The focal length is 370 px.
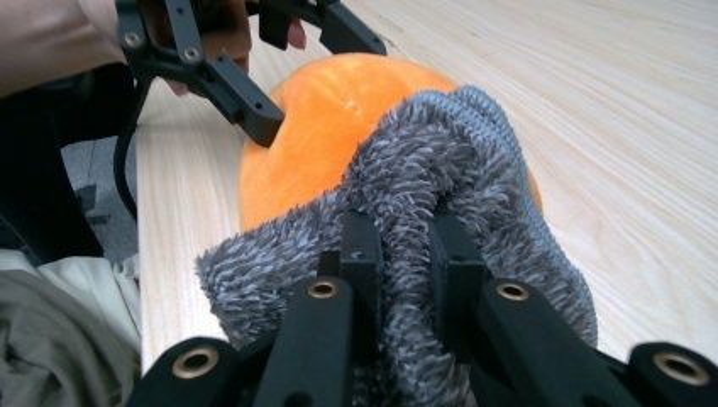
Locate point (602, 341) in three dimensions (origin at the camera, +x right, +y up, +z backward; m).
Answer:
(0.109, -0.062, -0.164)

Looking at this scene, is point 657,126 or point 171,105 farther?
point 171,105

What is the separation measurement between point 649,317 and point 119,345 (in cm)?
34.3

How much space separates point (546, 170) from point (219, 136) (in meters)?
0.248

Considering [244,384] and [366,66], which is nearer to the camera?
[244,384]

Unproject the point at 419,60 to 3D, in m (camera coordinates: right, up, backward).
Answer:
(0.059, 0.139, -0.359)

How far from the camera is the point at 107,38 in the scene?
9.24 inches

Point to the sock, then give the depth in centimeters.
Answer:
(424,178), 8.7 centimeters

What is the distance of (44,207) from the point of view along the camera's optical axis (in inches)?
15.72

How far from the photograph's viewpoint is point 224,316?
0.086m

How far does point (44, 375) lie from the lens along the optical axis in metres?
0.240

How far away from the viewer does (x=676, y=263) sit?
0.607ft

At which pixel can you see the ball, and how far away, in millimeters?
(322, 128), 131 millimeters

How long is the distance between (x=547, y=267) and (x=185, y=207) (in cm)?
22.9

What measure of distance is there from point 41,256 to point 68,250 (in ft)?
0.097

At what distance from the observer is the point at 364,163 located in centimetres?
9.0

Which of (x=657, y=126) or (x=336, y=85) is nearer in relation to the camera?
(x=336, y=85)

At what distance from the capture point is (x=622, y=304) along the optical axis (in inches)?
6.84

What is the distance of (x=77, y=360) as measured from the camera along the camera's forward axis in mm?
257
